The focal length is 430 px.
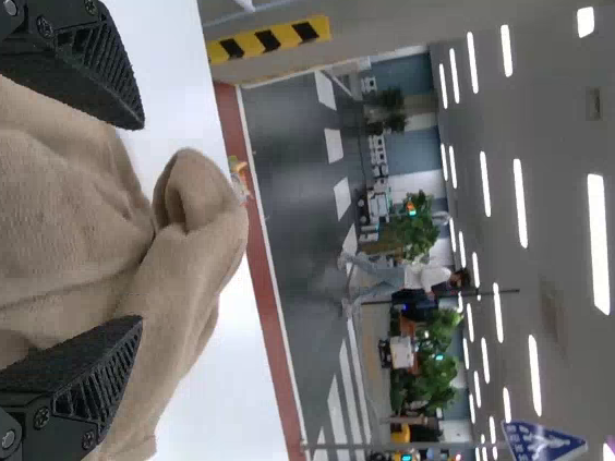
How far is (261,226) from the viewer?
10.247 ft

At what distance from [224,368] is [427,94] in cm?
1199.2

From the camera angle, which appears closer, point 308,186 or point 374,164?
point 308,186

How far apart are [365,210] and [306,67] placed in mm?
7363

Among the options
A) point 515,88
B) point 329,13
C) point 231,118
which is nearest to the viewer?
point 329,13

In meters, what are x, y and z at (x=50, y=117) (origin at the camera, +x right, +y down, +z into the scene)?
(-0.165, -0.073, 0.270)

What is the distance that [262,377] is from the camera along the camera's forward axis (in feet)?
1.965

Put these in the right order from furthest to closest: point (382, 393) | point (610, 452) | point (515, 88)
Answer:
point (382, 393), point (515, 88), point (610, 452)

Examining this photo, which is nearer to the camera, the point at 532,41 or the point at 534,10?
the point at 534,10

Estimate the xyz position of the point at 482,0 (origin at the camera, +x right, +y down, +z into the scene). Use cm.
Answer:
(79.6, -104.8, 191.0)

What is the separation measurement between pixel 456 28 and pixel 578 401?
14.852ft

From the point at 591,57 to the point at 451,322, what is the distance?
33.427ft

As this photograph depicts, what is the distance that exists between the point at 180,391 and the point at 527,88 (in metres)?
5.909

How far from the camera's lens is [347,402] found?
214.95 inches

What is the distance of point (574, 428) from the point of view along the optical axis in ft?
16.593

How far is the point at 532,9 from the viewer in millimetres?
2212

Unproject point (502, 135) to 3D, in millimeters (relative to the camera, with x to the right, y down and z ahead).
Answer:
(3097, -1513, 6756)

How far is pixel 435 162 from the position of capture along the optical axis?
11470mm

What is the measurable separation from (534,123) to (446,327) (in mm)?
8607

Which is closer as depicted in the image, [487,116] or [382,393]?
[487,116]

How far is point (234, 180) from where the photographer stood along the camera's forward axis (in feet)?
6.794

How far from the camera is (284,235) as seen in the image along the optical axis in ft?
12.244

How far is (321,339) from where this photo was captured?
15.032 feet
